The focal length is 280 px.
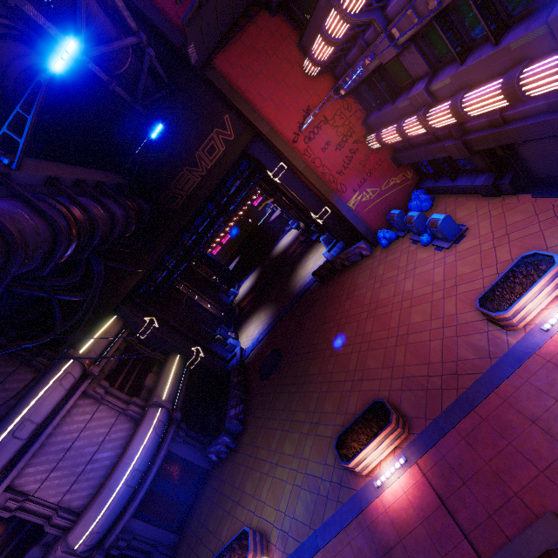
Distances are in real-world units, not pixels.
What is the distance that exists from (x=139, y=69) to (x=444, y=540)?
18.4 m

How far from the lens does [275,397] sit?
1473 centimetres

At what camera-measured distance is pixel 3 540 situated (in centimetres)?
1187

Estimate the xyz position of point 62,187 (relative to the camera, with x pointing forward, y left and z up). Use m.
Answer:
(8.27, 6.42, 2.73)

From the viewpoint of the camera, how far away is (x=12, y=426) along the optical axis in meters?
10.4

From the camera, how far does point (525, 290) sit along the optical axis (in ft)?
24.6

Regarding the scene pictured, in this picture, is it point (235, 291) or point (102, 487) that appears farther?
point (235, 291)

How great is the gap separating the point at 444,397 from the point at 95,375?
14509mm

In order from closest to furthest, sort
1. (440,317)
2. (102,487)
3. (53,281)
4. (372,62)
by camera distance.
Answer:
1. (53,281)
2. (440,317)
3. (372,62)
4. (102,487)

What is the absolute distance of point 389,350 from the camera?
1080 centimetres

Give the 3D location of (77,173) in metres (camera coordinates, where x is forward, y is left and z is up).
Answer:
(9.66, 6.99, 3.64)

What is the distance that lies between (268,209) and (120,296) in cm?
5122

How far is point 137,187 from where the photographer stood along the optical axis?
15.6 meters

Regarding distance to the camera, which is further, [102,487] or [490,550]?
[102,487]

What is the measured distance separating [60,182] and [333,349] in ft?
40.1

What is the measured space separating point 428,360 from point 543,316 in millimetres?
3256

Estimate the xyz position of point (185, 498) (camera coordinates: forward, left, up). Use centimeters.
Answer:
(1406, 472, -1105)

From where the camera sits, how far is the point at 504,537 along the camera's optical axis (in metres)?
5.54

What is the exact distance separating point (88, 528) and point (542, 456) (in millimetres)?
15290

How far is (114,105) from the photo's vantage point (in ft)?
48.1

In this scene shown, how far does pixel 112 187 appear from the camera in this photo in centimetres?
1259

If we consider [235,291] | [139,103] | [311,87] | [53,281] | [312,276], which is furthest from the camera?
[235,291]
